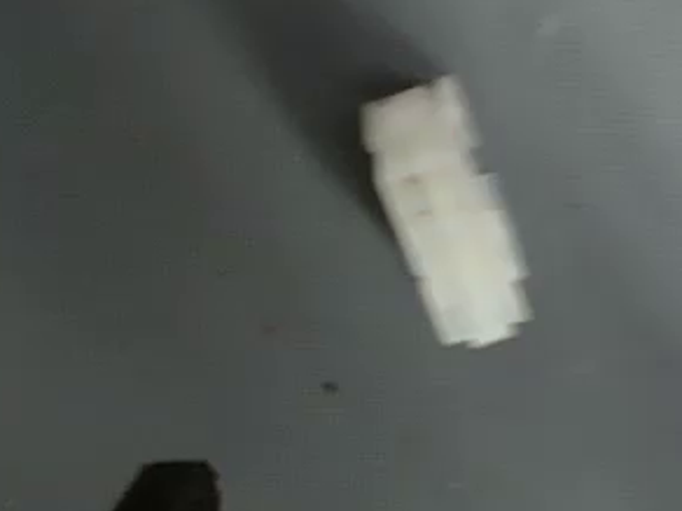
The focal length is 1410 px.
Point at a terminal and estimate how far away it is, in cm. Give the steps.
Position in the image: (449, 211)
Endpoints: (399, 88), (493, 345)
Size in pixels = sqrt((493 - 399)**2 + (345 - 88)**2) = 274 px
Real size ~ 3.3 cm
Distance from the camera = focal length * real size / size in pixels = 1410 * 3.3 / 274 = 17.0 cm
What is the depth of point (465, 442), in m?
0.20
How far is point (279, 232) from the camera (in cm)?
18.5
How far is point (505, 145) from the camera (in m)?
0.18
